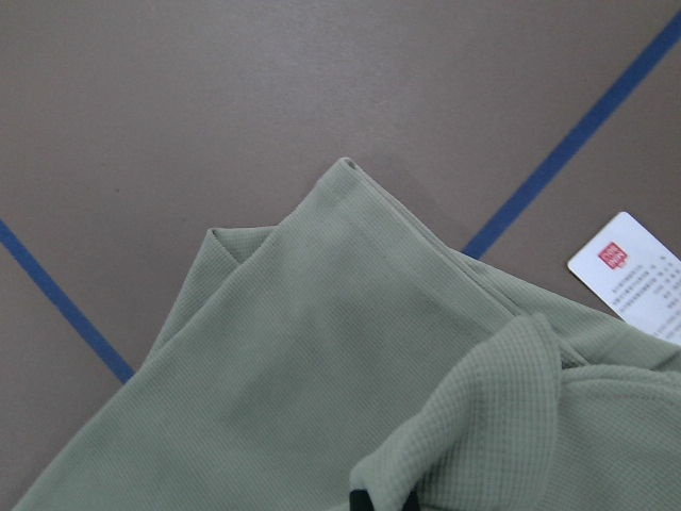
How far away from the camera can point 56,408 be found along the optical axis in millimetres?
290

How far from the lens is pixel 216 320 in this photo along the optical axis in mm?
273

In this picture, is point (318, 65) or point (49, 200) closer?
point (318, 65)

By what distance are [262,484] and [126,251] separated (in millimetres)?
155

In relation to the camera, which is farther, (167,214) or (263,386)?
(167,214)

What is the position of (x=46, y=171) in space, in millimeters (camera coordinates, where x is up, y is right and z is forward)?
(52, -189, 314)

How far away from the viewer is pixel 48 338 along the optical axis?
0.298 m

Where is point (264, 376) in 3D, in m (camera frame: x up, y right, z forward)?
(-0.065, -0.041, 0.262)

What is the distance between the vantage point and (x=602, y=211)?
0.813ft

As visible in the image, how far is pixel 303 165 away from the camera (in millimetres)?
277

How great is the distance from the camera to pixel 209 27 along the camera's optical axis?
30.5cm

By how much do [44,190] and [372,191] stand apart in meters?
0.213

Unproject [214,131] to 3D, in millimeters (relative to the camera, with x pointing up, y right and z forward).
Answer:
(73, -76, 295)

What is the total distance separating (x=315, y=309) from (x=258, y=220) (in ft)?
0.204

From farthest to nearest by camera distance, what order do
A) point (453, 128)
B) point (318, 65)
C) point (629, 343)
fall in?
point (318, 65) → point (453, 128) → point (629, 343)

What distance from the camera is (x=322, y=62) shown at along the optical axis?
0.283 m

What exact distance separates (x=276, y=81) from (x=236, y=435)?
0.201m

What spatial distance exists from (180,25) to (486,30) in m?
0.186

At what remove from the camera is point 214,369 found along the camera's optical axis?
26.9 cm

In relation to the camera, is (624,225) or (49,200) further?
(49,200)

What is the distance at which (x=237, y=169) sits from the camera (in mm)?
288

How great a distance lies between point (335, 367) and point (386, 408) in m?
0.033

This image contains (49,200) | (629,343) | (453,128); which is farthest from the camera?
(49,200)
